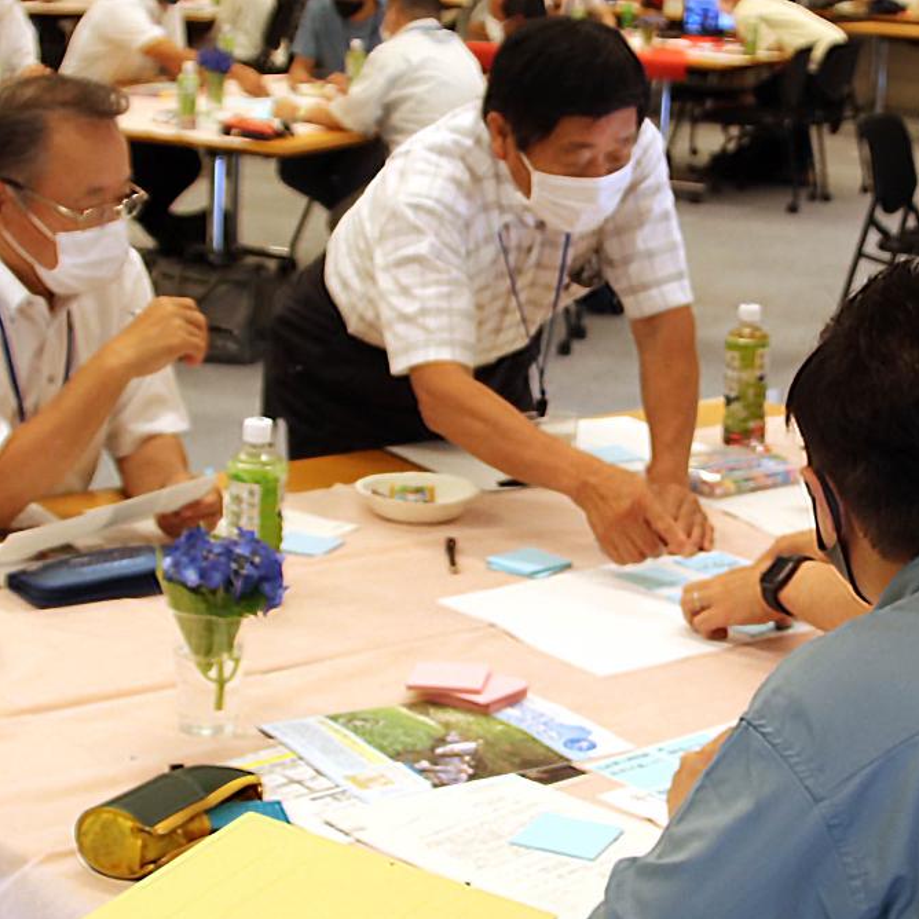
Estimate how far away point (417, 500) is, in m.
3.113
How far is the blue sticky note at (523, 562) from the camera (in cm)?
290.6
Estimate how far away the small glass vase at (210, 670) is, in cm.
224.6
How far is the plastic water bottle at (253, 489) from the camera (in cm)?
258.4
